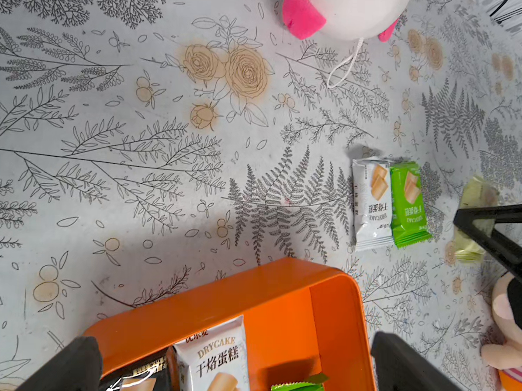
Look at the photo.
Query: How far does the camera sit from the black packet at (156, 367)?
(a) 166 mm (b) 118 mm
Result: (a)
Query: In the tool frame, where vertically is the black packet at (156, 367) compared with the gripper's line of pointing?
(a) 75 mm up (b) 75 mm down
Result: (b)
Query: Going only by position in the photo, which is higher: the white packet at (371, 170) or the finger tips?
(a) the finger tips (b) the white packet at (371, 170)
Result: (b)
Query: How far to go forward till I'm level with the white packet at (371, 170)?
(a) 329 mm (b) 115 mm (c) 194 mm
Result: (c)
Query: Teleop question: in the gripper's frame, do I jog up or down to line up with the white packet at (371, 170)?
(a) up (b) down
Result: (b)
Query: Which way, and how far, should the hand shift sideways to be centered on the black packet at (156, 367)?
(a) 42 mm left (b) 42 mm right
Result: (a)
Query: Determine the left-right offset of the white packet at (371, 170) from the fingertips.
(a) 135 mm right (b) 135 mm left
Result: (a)
